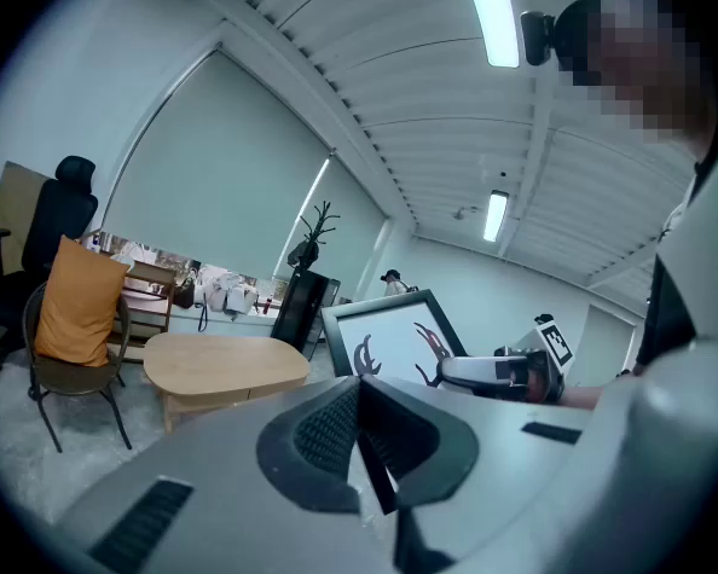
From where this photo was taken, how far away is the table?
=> It's about 78 cm away.
